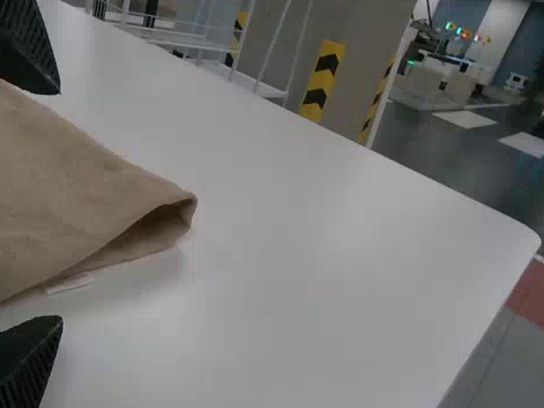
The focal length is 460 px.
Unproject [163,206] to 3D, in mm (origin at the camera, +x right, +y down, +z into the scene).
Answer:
(-74, 1, 304)

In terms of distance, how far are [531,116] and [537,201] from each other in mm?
6454

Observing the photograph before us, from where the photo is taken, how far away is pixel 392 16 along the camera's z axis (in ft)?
8.758

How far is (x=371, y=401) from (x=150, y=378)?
11.5cm

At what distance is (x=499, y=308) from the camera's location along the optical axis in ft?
1.205

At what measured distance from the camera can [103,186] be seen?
30.2cm

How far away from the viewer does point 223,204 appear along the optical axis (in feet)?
1.283

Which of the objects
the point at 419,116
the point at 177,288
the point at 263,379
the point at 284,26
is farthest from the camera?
the point at 419,116

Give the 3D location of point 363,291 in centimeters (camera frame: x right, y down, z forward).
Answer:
(6.5, 6.3, 33.3)

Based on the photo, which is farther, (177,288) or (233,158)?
(233,158)

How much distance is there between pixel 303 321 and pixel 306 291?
0.033 m

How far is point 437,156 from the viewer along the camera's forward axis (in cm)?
433.9

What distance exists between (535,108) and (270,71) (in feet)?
29.566

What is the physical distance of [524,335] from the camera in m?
1.962

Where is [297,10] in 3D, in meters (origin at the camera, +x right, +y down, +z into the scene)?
(0.133, -1.036, 2.442)

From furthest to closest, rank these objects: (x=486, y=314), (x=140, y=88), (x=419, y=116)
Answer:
(x=419, y=116), (x=140, y=88), (x=486, y=314)

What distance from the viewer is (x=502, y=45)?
8906 mm

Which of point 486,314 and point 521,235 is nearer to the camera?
point 486,314

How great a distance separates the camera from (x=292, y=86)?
99.60 inches

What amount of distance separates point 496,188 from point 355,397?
4.151m

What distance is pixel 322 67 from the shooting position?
2.437 meters

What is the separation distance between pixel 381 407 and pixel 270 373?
0.060 m
